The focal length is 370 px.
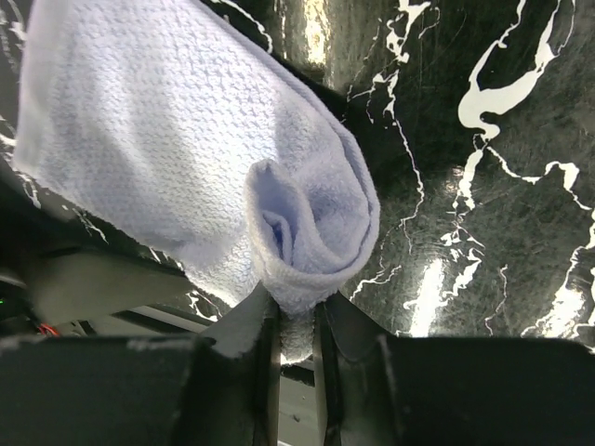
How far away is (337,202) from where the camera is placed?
0.408 ft

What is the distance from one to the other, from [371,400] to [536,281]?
0.146 metres

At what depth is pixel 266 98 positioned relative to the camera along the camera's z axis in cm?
13.4

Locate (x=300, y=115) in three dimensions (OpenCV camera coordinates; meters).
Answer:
(0.000, -0.040, 0.131)

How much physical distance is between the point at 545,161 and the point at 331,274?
8.9 cm

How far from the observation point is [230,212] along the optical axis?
6.41 inches

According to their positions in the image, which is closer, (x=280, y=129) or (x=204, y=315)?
(x=280, y=129)

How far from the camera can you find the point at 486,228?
151mm

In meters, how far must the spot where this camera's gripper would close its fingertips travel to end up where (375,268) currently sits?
0.054

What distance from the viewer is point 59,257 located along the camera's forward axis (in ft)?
0.577

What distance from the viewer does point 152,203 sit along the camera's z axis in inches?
6.89

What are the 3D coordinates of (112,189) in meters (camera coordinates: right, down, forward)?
(-0.093, -0.019, 0.177)

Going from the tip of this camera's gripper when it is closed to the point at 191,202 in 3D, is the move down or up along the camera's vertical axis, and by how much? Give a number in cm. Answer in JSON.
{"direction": "up", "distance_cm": 3.1}

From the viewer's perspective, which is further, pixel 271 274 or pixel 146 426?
pixel 271 274

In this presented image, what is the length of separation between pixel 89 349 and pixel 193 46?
129 millimetres

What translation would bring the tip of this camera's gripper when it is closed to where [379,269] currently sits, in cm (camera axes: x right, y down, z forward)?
(4.2, 0.3, 3.6)

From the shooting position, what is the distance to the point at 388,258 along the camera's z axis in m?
0.180

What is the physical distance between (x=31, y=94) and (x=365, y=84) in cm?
15.2

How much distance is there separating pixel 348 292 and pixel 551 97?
130mm

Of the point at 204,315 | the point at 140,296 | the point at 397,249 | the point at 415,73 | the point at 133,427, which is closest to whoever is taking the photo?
the point at 133,427

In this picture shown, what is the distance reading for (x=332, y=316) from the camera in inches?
3.64

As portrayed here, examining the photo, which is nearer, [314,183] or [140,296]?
[314,183]

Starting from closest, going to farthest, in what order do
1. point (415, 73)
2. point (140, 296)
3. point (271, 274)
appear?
point (271, 274), point (415, 73), point (140, 296)

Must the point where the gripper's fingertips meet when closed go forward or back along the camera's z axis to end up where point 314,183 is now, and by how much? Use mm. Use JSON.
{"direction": "back", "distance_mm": 22}

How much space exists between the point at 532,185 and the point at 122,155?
0.172 meters

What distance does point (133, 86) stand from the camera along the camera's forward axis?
14.7cm

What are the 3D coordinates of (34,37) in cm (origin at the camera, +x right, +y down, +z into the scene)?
(-11.2, -8.0, 15.2)
